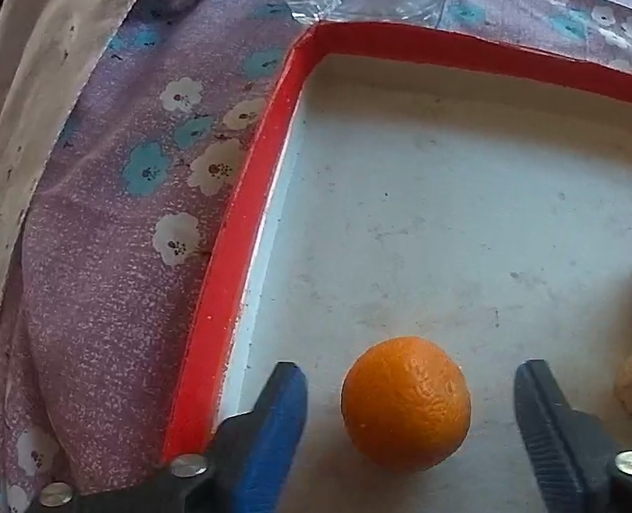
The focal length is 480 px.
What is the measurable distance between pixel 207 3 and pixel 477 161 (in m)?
0.183

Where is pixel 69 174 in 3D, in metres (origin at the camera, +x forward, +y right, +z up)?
(0.187, -0.109, 0.034)

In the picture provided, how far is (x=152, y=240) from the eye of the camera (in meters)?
0.166

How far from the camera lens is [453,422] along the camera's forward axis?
0.335ft

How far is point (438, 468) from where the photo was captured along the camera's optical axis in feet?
0.410

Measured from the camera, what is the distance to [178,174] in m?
0.184

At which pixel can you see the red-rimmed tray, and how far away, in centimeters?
(248, 263), 14.5 centimeters

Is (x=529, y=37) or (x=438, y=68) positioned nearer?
(x=438, y=68)

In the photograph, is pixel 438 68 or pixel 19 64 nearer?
pixel 438 68

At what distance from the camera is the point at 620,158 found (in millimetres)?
176

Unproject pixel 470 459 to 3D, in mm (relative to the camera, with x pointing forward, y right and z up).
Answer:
(125, 43, -59)

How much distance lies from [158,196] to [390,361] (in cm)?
11.6

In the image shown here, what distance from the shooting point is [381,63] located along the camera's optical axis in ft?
0.629

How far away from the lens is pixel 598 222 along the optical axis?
16.1 centimetres

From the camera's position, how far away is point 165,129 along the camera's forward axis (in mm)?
196

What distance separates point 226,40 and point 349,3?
6.7 centimetres

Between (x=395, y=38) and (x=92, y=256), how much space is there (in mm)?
147

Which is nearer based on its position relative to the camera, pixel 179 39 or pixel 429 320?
pixel 429 320
